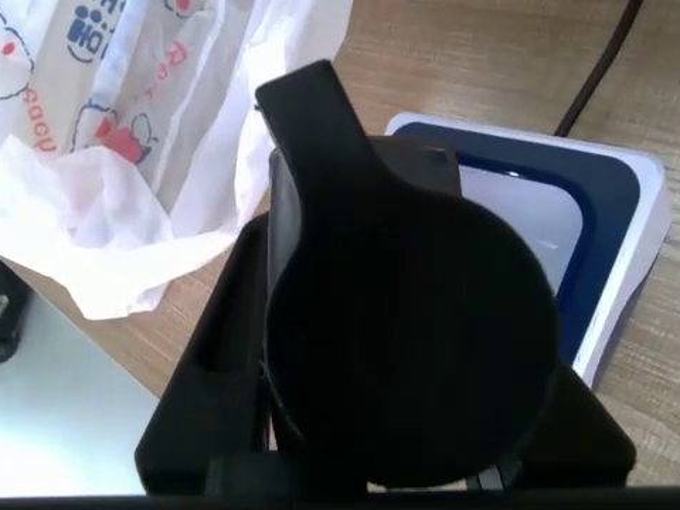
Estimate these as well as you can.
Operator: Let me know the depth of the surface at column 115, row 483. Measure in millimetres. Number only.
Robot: 1365
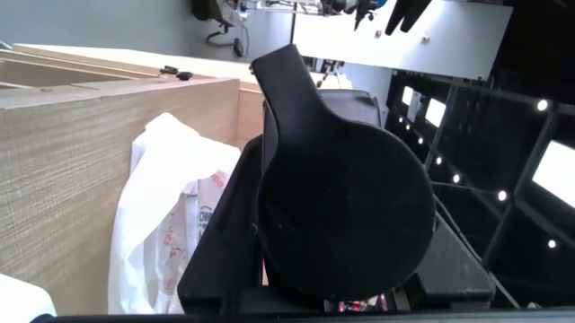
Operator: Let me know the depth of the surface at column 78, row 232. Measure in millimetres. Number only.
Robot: 289
